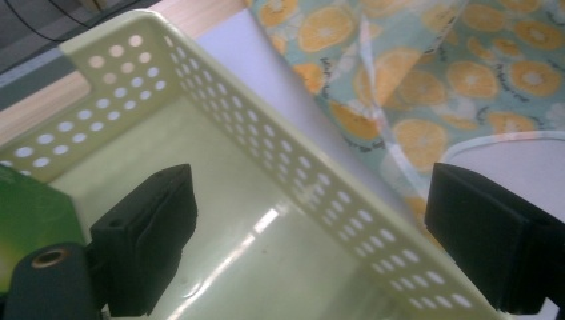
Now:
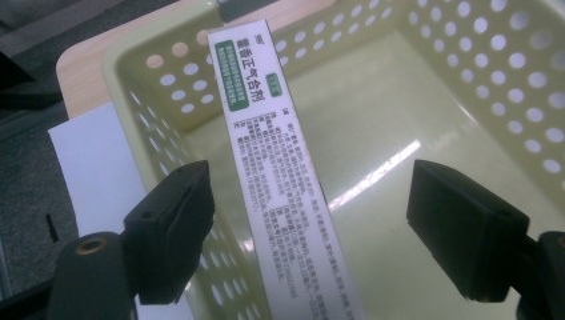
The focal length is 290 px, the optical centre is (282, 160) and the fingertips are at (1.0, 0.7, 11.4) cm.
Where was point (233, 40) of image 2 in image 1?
out of view
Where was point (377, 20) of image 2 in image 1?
[155, 92]
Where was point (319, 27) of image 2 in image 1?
[83, 114]
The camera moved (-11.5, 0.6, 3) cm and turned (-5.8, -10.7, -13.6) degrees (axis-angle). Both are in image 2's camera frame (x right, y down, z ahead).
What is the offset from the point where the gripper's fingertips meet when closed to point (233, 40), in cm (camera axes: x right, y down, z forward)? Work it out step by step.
Match in image 1: out of view, so can't triangulate
Depth ≈ 12.6 cm
Right of the camera = (x - centre x) × depth / focal length = (233 - 282) × 12.6 / 290 = -2.1 cm
Down from the camera = (y - centre y) × depth / focal length = (40 - 160) × 12.6 / 290 = -5.2 cm
Offset = (right, down, depth) - fingertips = (-2.1, -5.2, 12.6) - (1.0, 0.7, 11.4) = (-3.1, -5.9, 1.2) cm
If I closed now, would that point be between the fingertips? no
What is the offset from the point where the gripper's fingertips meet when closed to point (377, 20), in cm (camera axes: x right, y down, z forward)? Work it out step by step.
Match in image 1: (155, 92)
Lens distortion: small
Corrected for the turn = (155, 92) rotated by (5.8, 10.7, 13.6) degrees = (234, 44)
Disparity in x = 234 - 377 = -143 px
Pixels from centre = 234 - 282 = -48 px
Depth = (focal length × move right - pixels from centre × move ahead) / disparity = (290 × (-11.5) - (-48) × 3) / (-143) = (-3335 - (-144)) / (-143) = -3191 / (-143) = 22.3 cm
Right of the camera = (x - centre x) × depth / focal length = (377 - 282) × 22.3 / 290 = 7.3 cm
Down from the camera = (y - centre y) × depth / focal length = (20 - 160) × 22.3 / 290 = -10.8 cm
Offset = (right, down, depth) - fingertips = (7.3, -10.8, 22.3) - (1.0, 0.7, 11.4) = (6.3, -11.5, 10.9) cm
If I closed now, would that point be between the fingertips? no
